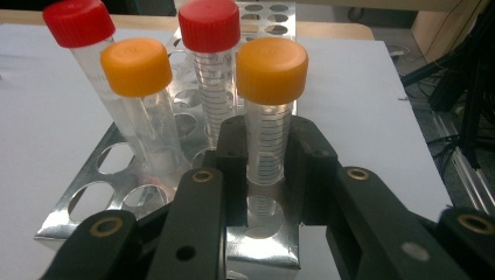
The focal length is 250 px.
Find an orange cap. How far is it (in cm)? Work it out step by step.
Pixel: (272, 57)
Opposite edges: (236, 71), (306, 71)
Size in the image = 306 - 236 = 70 px
True size ≈ 1.7 cm
Distance = focal length * true size / size in the image = 250 * 1.7 / 70 = 6.1 cm
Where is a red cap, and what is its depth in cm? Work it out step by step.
Pixel: (208, 18)
Opposite edges: (180, 26), (239, 26)
Size in the image = 239 - 180 = 59 px
True size ≈ 2.0 cm
Distance = focal length * true size / size in the image = 250 * 2.0 / 59 = 8.5 cm
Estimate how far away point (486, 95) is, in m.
1.04
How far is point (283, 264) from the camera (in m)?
0.09
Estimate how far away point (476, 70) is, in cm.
101.6
